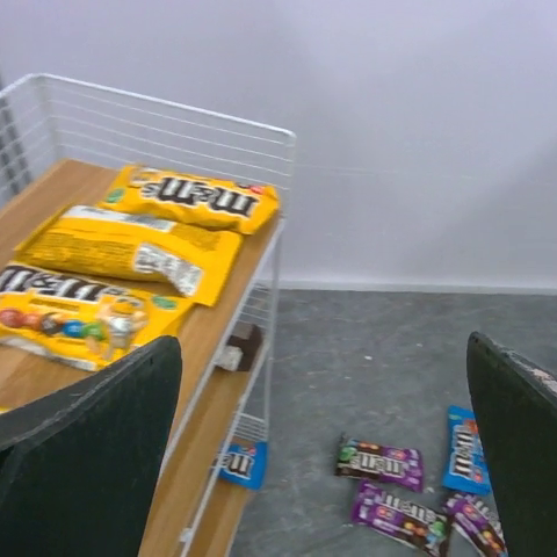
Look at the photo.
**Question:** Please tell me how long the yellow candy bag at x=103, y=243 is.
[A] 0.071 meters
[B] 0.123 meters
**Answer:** B

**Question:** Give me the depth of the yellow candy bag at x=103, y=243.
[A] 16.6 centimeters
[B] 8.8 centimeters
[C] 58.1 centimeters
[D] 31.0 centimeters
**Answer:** D

